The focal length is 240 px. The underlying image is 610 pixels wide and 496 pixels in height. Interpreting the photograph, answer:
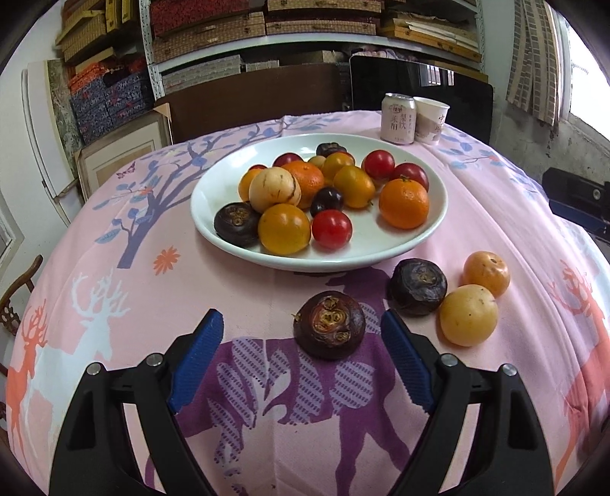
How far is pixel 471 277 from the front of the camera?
135 millimetres

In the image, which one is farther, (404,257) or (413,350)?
(404,257)

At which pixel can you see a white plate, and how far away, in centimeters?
(366,243), 18.1 centimeters

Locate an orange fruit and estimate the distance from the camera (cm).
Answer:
[485,273], 12.6 cm

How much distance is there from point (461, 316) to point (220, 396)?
14.9 centimetres

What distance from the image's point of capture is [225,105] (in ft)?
2.869

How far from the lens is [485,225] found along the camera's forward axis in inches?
7.67

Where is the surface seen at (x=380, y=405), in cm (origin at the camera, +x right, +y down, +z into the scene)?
(4.4, 8.5, 10.4)

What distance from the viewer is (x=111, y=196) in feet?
1.056

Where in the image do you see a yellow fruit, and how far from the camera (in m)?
(467,315), 0.107 m

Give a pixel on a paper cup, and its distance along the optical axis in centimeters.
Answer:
(431,120), 32.2 centimeters

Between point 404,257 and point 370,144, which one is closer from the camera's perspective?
point 404,257

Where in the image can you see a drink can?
(397, 119)

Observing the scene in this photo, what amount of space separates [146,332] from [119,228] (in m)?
0.188

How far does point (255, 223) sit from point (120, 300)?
0.147m

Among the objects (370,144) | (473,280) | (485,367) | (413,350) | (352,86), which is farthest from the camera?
(352,86)

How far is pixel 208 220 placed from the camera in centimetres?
18.5

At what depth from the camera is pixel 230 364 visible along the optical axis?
0.419ft

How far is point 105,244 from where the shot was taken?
0.735 feet

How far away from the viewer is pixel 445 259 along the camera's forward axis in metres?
0.172

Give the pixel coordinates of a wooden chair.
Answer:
[26,276]

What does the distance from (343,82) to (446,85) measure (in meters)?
1.480

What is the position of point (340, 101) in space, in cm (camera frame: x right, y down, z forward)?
(18.6, -71.3, 94.2)
